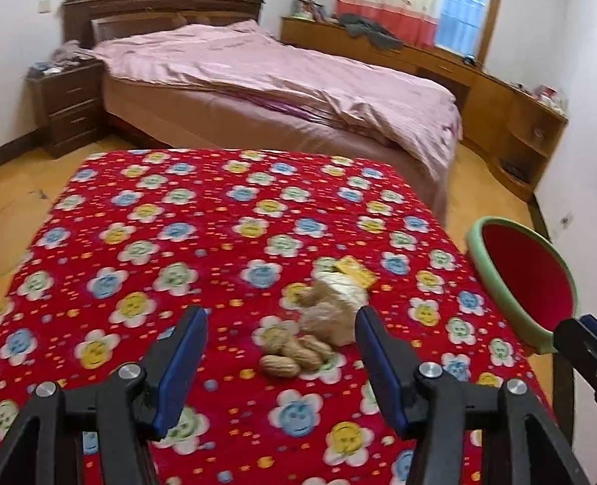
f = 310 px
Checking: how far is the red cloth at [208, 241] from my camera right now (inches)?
About 13.0 in.
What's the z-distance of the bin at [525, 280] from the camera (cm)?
I'd say 47.1 cm.
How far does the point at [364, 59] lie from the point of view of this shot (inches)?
I'd estimate 111.1 in.
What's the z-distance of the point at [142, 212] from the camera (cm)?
Approximately 34.9 cm.
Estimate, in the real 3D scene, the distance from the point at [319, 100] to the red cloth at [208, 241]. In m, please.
That's roughly 0.844 m.
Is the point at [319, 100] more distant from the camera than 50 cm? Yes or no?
yes
